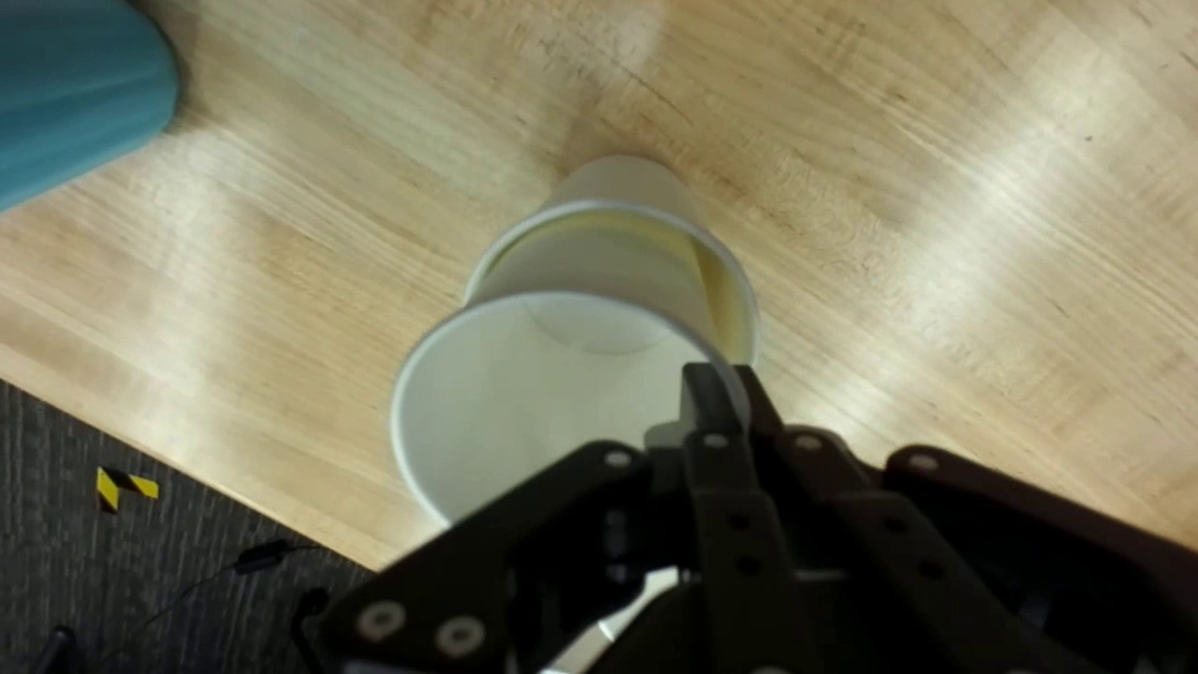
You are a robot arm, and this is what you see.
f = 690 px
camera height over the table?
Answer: 245 mm.
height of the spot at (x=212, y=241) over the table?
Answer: 0 mm.
